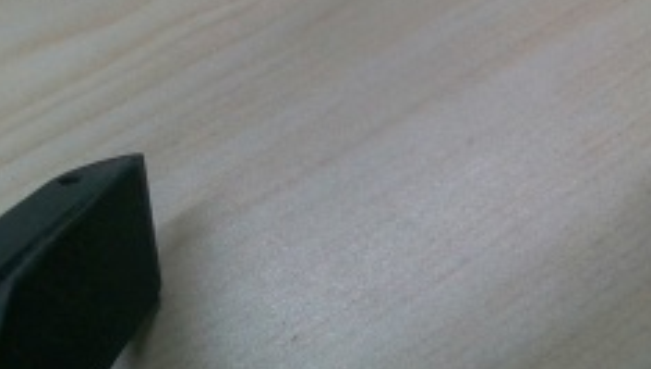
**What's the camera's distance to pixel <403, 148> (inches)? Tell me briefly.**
Pixel <403, 148> sits about 4.2 inches away.

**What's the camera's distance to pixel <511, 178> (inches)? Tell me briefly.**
Pixel <511, 178> sits about 4.0 inches away.

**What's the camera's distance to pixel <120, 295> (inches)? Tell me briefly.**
Pixel <120, 295> sits about 3.2 inches away.

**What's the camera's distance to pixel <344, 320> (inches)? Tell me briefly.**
Pixel <344, 320> sits about 3.8 inches away.

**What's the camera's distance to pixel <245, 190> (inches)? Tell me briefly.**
Pixel <245, 190> sits about 4.2 inches away.

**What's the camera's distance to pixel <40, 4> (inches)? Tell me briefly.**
Pixel <40, 4> sits about 5.0 inches away.

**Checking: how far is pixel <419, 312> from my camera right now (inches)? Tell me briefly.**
About 3.8 inches.

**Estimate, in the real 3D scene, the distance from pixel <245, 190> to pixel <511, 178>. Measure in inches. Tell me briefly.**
Straight line: 1.8 inches.

